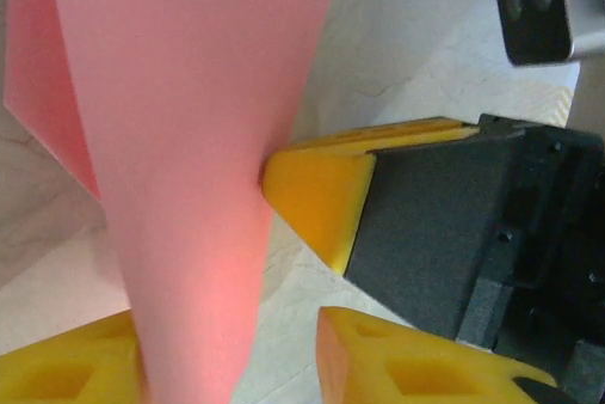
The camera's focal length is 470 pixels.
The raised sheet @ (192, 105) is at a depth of 12.0 cm.
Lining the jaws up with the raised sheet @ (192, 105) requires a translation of 1.1 cm left and 3.1 cm up.
